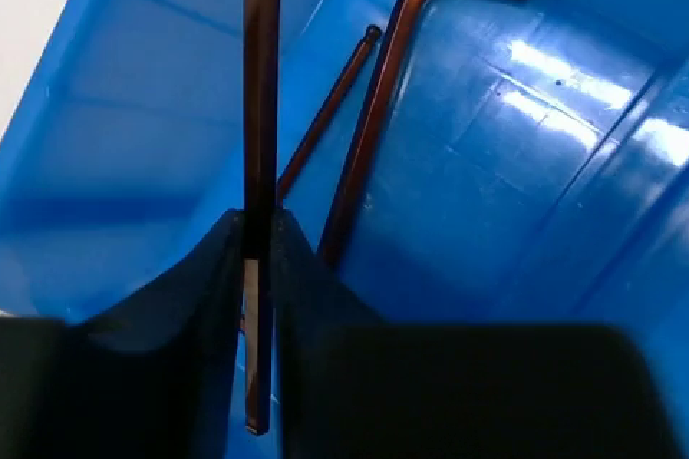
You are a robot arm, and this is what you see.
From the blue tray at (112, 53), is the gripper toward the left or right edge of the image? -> right
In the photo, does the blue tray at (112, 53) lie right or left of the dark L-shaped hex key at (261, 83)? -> left
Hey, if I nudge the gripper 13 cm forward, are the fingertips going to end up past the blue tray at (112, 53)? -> yes
